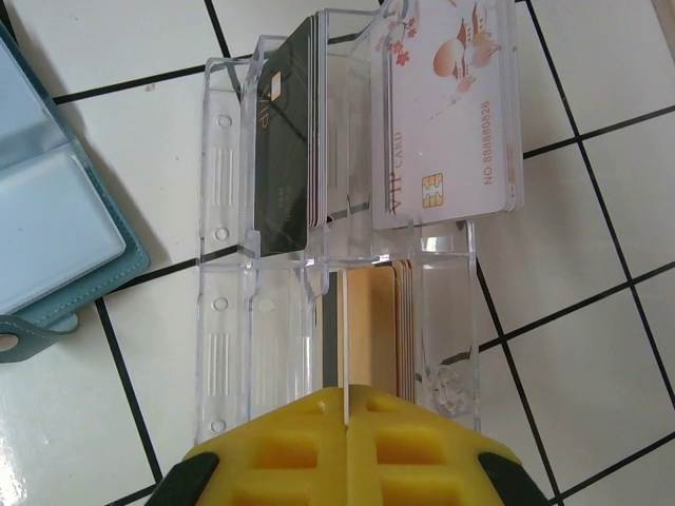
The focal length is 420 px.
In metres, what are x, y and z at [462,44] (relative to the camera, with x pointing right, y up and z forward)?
(0.042, 0.071, 0.139)

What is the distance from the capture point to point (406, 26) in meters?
0.15

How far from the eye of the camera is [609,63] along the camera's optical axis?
0.28 m

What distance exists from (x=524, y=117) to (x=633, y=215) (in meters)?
0.10

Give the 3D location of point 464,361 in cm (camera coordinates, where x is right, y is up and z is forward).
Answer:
(7.2, -5.9, 23.6)

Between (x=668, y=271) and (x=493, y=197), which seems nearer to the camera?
(x=493, y=197)

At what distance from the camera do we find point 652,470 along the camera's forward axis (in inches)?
10.18

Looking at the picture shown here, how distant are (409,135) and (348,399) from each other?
0.341 feet

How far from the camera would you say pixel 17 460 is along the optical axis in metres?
0.19

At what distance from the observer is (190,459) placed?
0.06m

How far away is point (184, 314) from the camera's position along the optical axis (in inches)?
8.31

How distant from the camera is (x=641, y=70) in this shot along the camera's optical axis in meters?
0.29

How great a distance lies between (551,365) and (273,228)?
191 millimetres

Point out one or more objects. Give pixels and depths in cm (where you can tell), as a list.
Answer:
- thin card (346, 339)
- white card marked VIP (448, 116): 14.1 cm
- dark card (280, 148): 17.1 cm
- clear box (224, 211)

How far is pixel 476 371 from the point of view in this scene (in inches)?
9.23

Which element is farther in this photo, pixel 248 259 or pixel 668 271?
pixel 668 271

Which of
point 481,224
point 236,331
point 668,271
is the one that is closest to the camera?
point 236,331

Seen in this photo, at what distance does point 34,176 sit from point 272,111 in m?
0.12
